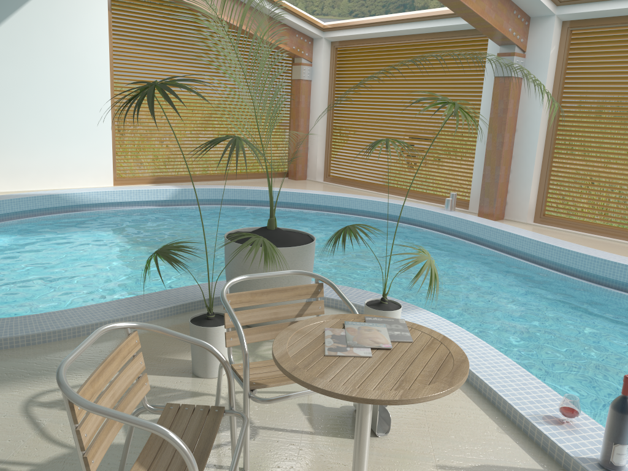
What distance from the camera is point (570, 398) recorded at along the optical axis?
109 inches

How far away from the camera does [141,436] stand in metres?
2.58

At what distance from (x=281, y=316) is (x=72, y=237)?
547 centimetres

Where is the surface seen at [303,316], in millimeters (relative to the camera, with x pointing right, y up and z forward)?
(-55, -415, 2799)

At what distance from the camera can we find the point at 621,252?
6.86m

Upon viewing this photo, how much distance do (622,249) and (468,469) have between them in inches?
226

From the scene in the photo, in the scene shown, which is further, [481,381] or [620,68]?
[620,68]

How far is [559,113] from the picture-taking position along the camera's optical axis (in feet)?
26.8

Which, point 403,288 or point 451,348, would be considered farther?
point 403,288

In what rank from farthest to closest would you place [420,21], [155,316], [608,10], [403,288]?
[420,21], [608,10], [403,288], [155,316]

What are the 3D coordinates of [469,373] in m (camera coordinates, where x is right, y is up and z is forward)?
(0.94, -0.83, 3.27)

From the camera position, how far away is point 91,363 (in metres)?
3.27

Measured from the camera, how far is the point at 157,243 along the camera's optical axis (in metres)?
7.14

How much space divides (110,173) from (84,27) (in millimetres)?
2476

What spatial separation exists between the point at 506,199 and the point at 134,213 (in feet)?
19.9

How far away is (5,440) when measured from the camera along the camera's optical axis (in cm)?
250

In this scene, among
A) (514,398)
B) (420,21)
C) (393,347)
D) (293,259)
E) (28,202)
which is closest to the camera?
(393,347)

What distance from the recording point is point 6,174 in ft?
28.6

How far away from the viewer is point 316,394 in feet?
10.0

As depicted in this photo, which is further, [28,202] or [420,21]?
[420,21]

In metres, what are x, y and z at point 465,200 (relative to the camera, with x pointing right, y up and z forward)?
(2.74, 0.63, 9.86)

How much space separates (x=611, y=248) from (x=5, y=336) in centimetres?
691

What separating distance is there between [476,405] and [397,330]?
120 cm
